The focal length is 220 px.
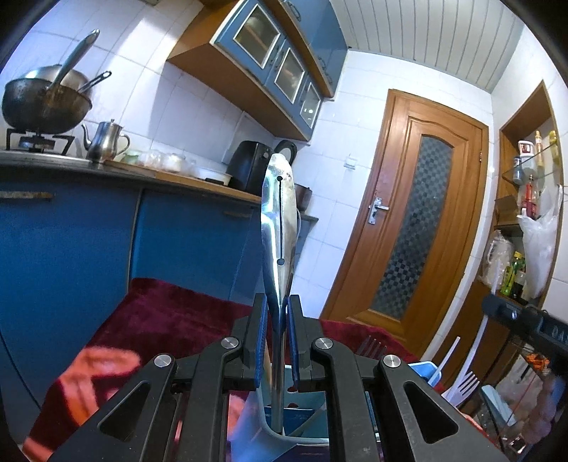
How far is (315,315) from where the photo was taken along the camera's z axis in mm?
1545

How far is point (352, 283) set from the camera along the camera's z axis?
4.609 ft

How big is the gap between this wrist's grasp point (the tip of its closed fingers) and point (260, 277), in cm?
97.2

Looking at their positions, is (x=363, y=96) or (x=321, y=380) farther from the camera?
(x=363, y=96)

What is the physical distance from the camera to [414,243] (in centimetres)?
124.0

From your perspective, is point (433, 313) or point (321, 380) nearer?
point (321, 380)

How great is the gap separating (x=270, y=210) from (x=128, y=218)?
0.405 metres

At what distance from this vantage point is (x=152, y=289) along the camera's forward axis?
347 mm

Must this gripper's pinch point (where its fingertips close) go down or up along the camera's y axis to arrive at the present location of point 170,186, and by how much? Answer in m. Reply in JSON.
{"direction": "up", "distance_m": 0.164}

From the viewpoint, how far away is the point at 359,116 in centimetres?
134.3

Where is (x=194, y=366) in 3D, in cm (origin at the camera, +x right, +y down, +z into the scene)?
(-3.1, 4.5, 6.7)

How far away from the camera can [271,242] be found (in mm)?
126

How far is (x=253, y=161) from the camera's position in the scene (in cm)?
103.9

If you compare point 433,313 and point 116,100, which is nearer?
point 116,100

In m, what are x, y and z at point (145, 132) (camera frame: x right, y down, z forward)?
(-0.584, -0.481, 0.736)

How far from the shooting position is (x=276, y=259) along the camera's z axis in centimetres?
12.3

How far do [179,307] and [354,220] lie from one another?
1300mm

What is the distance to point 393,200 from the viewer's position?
1.275 metres

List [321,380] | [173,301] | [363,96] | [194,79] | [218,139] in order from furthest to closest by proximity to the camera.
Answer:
[363,96], [218,139], [194,79], [173,301], [321,380]

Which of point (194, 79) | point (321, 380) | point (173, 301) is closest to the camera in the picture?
point (321, 380)

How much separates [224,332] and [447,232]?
4.819 ft

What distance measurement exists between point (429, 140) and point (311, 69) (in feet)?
3.047

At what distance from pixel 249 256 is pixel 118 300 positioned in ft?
1.892

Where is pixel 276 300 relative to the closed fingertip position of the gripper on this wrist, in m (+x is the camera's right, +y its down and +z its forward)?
(-0.001, -0.004, -0.014)

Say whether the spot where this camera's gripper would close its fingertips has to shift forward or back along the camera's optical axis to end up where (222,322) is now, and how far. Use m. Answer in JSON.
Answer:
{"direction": "forward", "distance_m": 0.212}

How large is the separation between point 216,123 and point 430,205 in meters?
1.423

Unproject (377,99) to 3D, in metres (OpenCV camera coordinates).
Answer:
(0.740, -1.081, 1.267)
